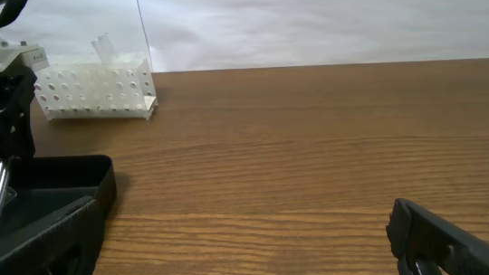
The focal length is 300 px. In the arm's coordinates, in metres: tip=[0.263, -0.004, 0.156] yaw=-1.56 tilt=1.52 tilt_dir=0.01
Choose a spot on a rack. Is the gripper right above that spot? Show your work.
Rack: pixel (97, 90)
Where the gripper would land: below the picture
Gap right in the picture ≈ -0.239 m
Gap up in the picture ≈ 0.346 m
Picture right, in the arm's axes = (cos(yaw), sin(yaw)) = (cos(-1.56), sin(-1.56)) = (0.011, -1.000)
Picture up, in the arm's axes = (-sin(yaw), cos(yaw)) = (1.000, 0.011)
Move = gap right · picture right + gap up · picture up = -0.239 · (0.011, -1.000) + 0.346 · (1.000, 0.011) = (0.343, 0.243) m
Goal = tip + move = (0.263, -0.004) + (0.343, 0.243) = (0.606, 0.239) m
Length of the move = √(0.343² + 0.243²) = 0.420 m
Lined up (within 0.02 m)? 0.420 ≥ 0.02, so no
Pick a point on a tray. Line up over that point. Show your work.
Tray: pixel (56, 181)
Where the gripper would land: below the picture
Gap right in the picture ≈ -0.235 m
Gap up in the picture ≈ 0.192 m
Picture right, in the arm's axes = (cos(yaw), sin(yaw)) = (cos(-1.56), sin(-1.56)) = (0.011, -1.000)
Picture up, in the arm's axes = (-sin(yaw), cos(yaw)) = (1.000, 0.011)
Move = gap right · picture right + gap up · picture up = -0.235 · (0.011, -1.000) + 0.192 · (1.000, 0.011) = (0.189, 0.237) m
Goal = tip + move = (0.263, -0.004) + (0.189, 0.237) = (0.452, 0.233) m
Length of the move = √(0.189² + 0.237²) = 0.303 m
Lined up before moving (within 0.02 m)? 0.303 ≥ 0.02, so no
